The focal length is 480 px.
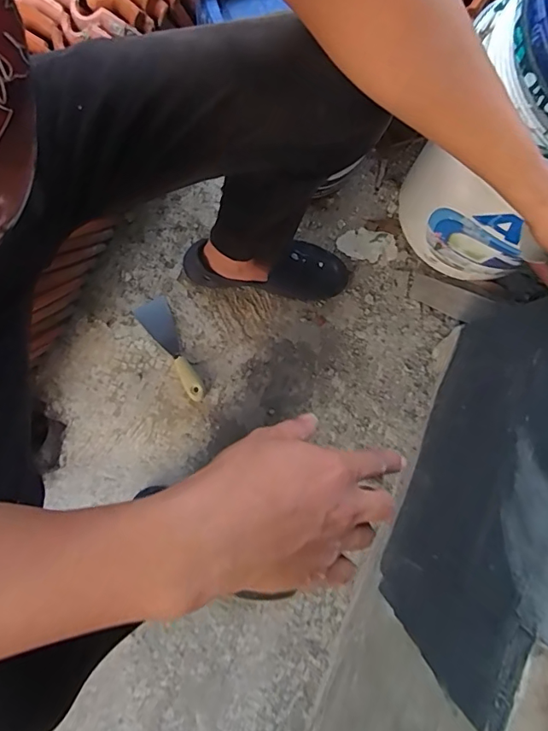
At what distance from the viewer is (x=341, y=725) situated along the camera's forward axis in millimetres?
709

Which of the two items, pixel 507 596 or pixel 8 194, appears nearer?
pixel 8 194

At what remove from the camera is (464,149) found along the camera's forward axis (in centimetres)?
36.3

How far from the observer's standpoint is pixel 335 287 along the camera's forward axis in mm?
832

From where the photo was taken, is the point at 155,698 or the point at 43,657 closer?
the point at 43,657

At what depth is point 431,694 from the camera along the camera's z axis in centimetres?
52.0

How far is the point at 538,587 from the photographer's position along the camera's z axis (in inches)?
16.45

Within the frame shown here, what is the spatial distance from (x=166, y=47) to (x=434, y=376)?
2.175 feet

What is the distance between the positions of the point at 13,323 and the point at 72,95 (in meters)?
0.224

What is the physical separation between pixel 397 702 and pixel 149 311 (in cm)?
64.2

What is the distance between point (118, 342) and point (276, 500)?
661 millimetres

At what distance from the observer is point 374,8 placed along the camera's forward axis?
0.278m

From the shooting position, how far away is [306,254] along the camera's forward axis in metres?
0.836

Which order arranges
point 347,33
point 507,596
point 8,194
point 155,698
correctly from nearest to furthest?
point 347,33, point 8,194, point 507,596, point 155,698

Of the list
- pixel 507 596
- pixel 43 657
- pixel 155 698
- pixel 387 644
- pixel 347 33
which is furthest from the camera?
pixel 155 698

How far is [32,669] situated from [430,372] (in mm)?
685

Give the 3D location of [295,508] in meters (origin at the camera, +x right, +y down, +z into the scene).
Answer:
(0.010, 0.072, 0.283)

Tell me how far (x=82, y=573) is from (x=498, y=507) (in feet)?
1.368

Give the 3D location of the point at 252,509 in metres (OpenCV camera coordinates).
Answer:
(-0.013, 0.070, 0.272)

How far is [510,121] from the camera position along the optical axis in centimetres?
33.9

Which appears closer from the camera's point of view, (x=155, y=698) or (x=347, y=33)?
(x=347, y=33)

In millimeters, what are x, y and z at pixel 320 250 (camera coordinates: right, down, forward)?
(81, -223, 846)

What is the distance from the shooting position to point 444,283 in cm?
88.4
